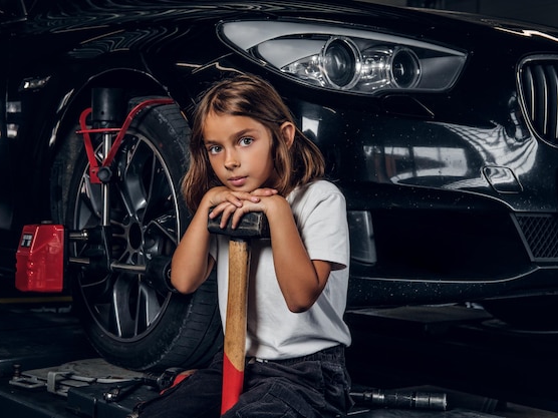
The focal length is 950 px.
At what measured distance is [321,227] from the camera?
69.2 inches

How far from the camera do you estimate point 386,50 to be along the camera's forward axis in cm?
236

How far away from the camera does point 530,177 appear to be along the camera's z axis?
2.36 m

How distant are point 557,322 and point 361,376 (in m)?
0.89

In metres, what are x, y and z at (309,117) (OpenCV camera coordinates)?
(0.07, -0.21, 2.20)

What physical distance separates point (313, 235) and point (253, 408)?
0.33 meters

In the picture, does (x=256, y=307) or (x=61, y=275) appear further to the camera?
(x=61, y=275)

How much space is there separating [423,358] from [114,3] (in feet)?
5.08

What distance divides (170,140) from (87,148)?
1.24 ft

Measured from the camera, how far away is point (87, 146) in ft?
8.79

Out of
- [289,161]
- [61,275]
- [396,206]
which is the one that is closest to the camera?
[289,161]

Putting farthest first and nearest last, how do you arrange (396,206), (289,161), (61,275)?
(61,275) → (396,206) → (289,161)

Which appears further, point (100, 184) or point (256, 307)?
point (100, 184)

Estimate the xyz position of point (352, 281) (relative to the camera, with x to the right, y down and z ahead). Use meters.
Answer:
(0.17, 0.17, 2.21)

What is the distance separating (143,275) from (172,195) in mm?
232

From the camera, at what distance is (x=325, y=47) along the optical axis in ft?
7.51

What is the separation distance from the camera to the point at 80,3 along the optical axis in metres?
3.13

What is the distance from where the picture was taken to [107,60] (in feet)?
8.48

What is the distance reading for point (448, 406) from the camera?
2157 mm

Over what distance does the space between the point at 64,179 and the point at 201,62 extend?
80 cm

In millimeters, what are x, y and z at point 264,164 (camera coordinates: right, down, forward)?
(-27, -82, 1771)

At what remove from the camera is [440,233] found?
2312 millimetres

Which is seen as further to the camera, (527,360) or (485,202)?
(527,360)
